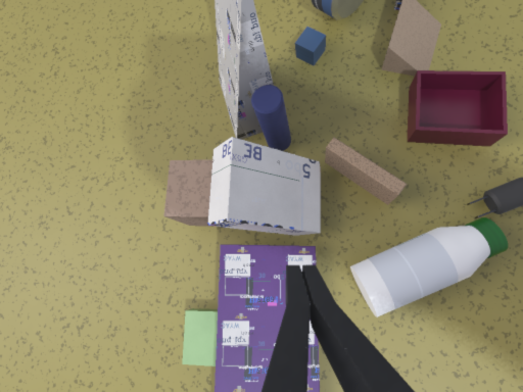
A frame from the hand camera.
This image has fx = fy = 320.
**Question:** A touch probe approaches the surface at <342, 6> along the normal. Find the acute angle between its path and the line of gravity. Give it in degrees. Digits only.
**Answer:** 90

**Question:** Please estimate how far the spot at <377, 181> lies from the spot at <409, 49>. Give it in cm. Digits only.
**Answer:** 14

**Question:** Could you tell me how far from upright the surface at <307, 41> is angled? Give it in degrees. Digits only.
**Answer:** 90

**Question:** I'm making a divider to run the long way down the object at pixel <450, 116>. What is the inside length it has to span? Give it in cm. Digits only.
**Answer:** 7

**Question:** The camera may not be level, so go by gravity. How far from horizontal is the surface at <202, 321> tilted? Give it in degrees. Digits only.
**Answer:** 0

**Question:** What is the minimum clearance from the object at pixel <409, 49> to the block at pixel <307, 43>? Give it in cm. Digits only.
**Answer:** 6

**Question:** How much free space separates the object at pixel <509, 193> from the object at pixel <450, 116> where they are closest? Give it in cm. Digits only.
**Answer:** 4

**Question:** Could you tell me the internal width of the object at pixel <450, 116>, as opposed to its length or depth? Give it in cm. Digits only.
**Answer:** 5

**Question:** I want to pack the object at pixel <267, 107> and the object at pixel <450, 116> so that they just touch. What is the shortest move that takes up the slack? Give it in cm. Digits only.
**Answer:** 11

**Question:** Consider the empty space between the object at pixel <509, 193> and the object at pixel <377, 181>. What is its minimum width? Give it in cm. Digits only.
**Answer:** 6

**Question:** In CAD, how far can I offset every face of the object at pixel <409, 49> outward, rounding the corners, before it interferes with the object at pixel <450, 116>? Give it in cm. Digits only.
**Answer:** 1

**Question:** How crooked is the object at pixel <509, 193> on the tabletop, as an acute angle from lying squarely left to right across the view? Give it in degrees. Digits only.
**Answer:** 21

